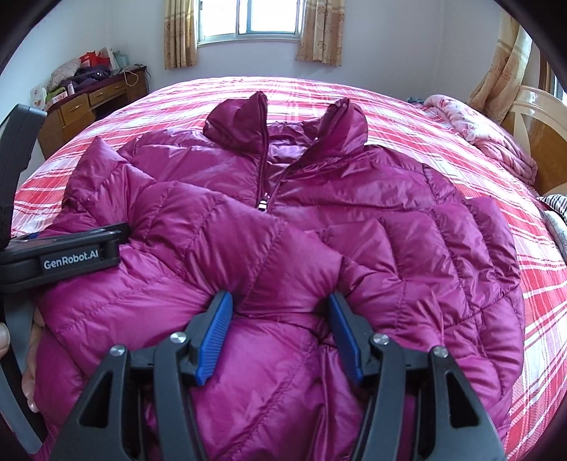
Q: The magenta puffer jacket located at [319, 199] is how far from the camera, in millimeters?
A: About 162 mm.
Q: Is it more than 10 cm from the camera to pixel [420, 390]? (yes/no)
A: No.
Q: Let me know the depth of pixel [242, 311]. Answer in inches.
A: The depth is 4.2 in.
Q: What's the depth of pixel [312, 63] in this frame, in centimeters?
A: The camera is 133.5 cm from pixel [312, 63].
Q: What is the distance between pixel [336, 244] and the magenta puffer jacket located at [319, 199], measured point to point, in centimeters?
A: Just about 4.7 cm.
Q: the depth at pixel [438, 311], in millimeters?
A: About 89 mm.
